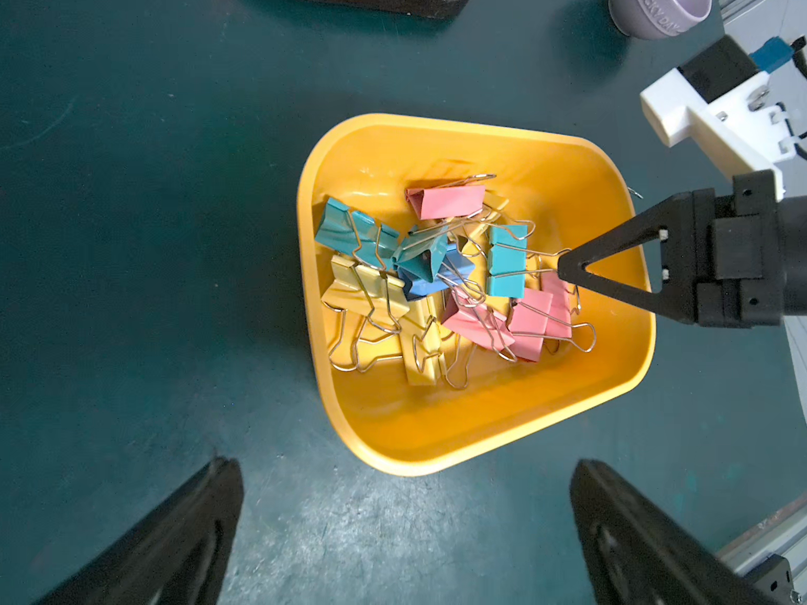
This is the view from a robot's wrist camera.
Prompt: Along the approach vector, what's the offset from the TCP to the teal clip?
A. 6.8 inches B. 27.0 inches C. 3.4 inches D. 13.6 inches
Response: A.

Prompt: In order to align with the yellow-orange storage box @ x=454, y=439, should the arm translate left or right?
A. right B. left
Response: A.

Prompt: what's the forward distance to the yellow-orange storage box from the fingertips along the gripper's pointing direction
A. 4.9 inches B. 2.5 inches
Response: B.

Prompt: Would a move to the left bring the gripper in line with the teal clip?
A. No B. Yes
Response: A.

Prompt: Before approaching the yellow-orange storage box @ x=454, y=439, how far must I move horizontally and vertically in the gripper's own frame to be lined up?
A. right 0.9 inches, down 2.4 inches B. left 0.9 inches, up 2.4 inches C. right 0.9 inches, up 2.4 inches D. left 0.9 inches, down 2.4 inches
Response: A.

